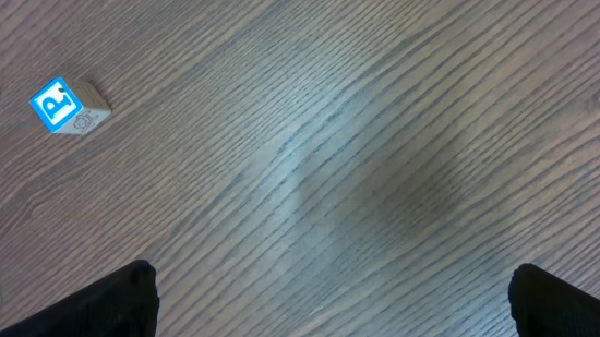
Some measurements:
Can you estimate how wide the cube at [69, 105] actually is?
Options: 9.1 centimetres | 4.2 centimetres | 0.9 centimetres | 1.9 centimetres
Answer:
4.2 centimetres
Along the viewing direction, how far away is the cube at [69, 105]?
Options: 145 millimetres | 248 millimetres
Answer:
248 millimetres
